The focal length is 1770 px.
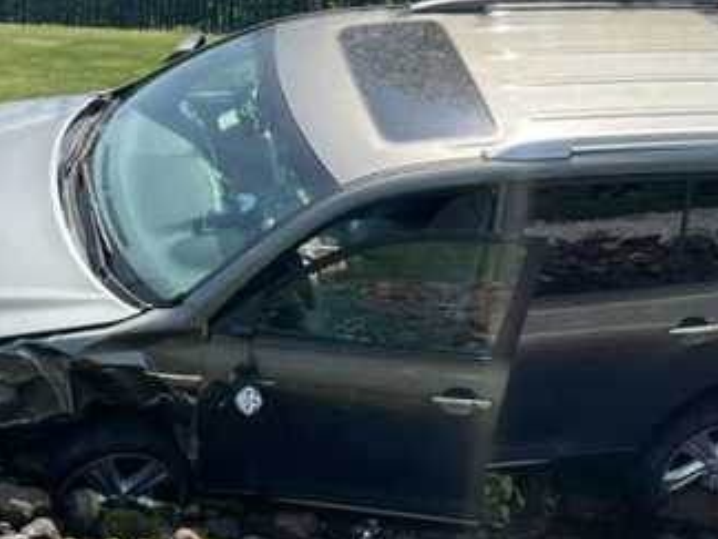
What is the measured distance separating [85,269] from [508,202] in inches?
67.5

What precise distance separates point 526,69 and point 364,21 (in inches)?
35.4

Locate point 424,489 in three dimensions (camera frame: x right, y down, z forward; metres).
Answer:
(0.26, 0.88, 7.08)

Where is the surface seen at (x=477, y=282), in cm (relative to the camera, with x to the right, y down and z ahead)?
(46, 5, 692)

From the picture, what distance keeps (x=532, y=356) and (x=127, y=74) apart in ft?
31.2

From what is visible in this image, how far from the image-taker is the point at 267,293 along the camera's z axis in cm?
681

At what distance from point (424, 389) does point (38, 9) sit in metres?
29.0

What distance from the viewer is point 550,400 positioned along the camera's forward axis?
292 inches

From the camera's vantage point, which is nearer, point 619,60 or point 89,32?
point 619,60

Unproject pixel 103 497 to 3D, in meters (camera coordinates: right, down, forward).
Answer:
(-1.01, 0.90, 6.92)

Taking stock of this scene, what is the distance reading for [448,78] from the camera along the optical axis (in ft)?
24.7

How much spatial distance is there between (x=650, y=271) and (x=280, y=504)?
6.09ft

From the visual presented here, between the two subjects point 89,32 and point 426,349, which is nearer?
point 426,349

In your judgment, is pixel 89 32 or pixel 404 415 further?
pixel 89 32

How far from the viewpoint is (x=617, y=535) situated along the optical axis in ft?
25.8

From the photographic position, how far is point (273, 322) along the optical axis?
269 inches

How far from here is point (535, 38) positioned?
26.1 ft

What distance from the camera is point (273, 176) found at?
715 cm

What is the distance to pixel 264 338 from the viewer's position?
6826 millimetres

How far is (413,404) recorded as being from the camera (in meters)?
6.94

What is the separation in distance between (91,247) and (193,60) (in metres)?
1.49
